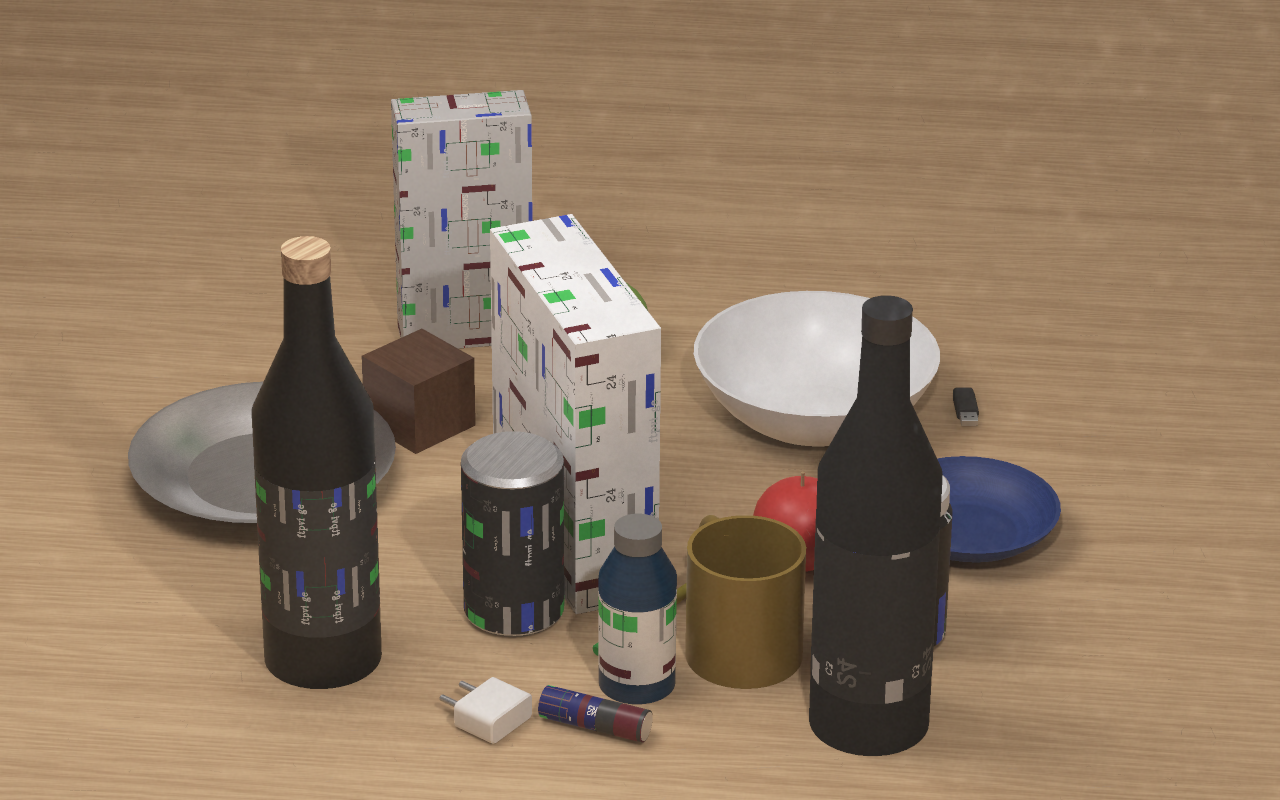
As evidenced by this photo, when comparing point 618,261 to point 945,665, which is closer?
point 945,665

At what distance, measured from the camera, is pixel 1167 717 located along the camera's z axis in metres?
2.506

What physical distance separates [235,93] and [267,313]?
36.3cm

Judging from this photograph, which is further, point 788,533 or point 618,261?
point 618,261

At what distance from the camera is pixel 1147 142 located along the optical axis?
10.427 ft

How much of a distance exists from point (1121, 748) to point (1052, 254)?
24.96 inches

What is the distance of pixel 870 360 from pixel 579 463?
0.266 metres

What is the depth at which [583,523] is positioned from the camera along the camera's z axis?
256.4 cm

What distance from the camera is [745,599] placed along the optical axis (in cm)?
249.4

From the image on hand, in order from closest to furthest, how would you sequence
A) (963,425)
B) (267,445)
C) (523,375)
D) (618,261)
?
1. (267,445)
2. (523,375)
3. (963,425)
4. (618,261)

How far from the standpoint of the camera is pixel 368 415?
2453 mm

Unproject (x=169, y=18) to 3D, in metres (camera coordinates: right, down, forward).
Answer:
(-0.400, -0.324, 3.361)

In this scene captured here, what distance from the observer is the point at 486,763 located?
2.460m

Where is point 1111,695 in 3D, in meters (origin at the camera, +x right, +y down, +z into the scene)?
(0.301, 0.189, 2.526)

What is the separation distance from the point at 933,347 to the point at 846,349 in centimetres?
8.3

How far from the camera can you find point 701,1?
11.142 ft

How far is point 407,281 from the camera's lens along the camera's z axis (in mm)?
2855
